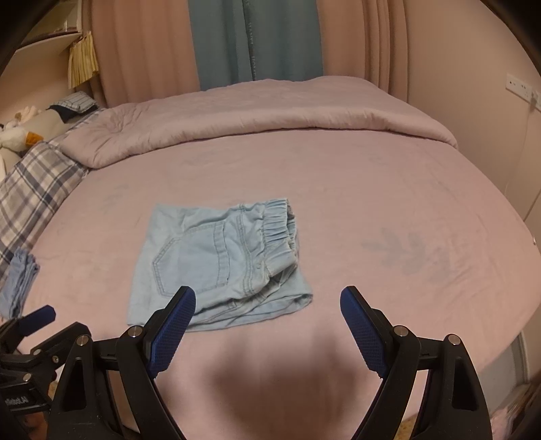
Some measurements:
Of the point at 211,345 and the point at 123,348, which one is farther from the camera? -> The point at 211,345.
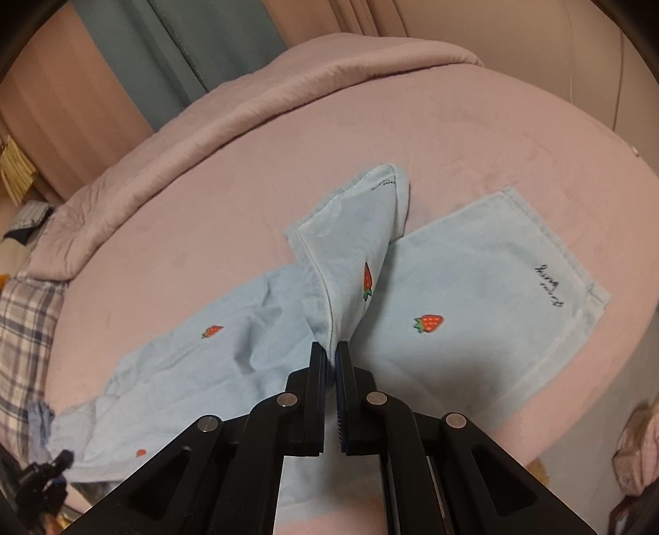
Of the point at 470,228 and the point at 290,491, which one is farther from the camera? -> The point at 470,228.
